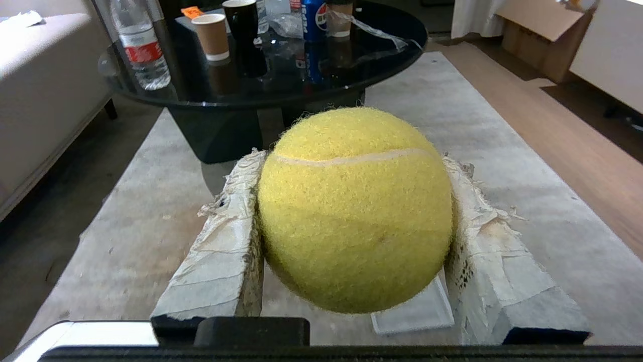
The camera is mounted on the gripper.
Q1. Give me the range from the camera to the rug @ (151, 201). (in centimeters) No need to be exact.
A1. 107

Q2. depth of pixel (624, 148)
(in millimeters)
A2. 1163

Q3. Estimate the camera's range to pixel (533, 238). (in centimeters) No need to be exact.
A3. 88

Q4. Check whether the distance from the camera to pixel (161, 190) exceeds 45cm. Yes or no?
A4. yes

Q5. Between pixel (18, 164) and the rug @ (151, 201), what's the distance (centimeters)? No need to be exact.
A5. 35

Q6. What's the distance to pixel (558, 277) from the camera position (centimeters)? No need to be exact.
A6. 79

